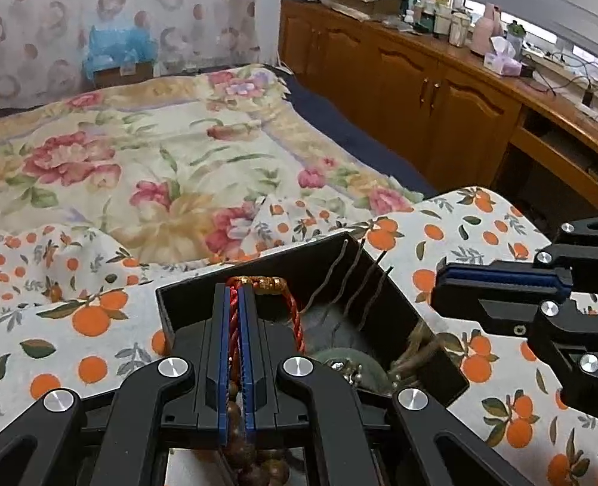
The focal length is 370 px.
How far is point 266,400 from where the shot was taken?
3.05 inches

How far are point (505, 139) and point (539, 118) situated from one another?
16.2 cm

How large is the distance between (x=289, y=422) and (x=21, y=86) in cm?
204.5

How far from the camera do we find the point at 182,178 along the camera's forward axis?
2.647 feet

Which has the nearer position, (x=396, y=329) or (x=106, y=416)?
(x=106, y=416)

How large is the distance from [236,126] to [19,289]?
747mm

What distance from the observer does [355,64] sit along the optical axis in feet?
5.321

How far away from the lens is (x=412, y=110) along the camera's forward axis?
1.444 metres

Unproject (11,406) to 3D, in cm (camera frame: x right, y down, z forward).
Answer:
(-17.0, 11.0, 15.9)

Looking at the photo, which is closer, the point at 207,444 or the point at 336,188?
the point at 207,444

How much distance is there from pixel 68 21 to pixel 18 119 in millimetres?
829

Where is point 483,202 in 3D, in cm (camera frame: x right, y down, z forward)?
(22.4, -4.2, 40.2)

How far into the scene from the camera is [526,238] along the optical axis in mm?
370

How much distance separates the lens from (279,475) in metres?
0.152

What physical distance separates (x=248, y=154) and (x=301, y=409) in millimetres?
893

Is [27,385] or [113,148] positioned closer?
[27,385]

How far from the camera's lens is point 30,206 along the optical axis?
65.0cm

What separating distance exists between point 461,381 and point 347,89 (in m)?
1.772

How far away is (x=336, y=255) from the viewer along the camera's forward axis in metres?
0.238

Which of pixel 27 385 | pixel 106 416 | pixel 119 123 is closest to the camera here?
pixel 106 416

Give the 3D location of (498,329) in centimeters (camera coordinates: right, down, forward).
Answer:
(7.6, 3.4, 12.2)

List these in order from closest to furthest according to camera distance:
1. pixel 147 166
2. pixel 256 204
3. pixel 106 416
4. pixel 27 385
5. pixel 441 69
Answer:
pixel 106 416
pixel 27 385
pixel 256 204
pixel 147 166
pixel 441 69

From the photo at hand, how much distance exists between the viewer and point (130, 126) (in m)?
0.958
